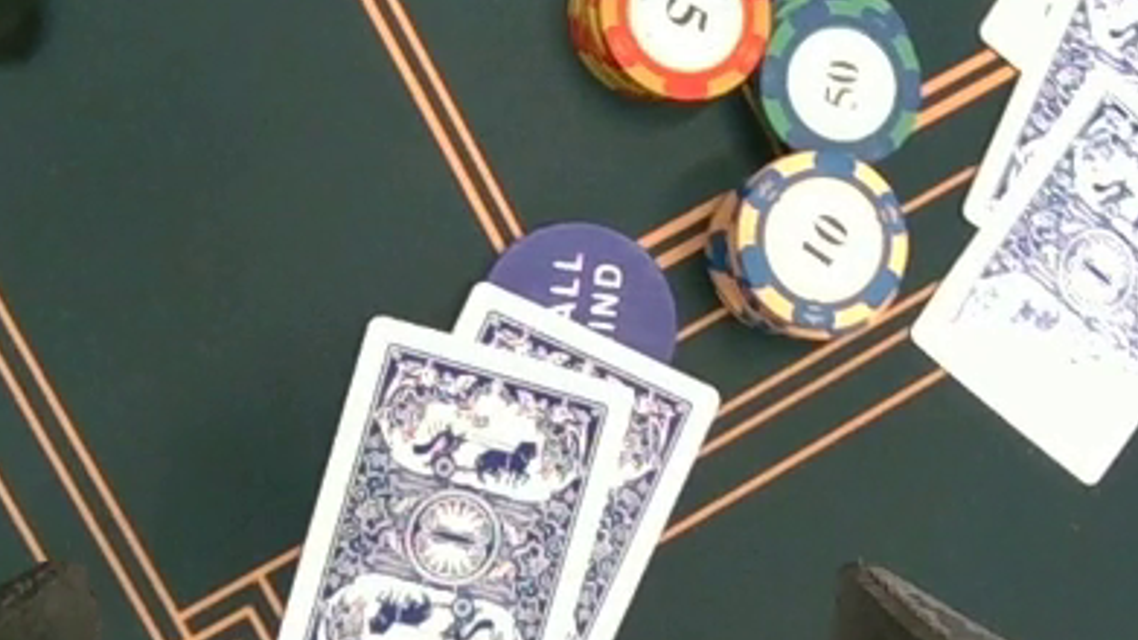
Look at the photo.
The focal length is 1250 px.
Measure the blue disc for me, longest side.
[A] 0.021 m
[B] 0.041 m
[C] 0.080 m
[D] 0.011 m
[B]
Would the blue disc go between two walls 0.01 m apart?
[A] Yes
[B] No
[B]
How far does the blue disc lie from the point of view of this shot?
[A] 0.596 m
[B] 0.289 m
[B]
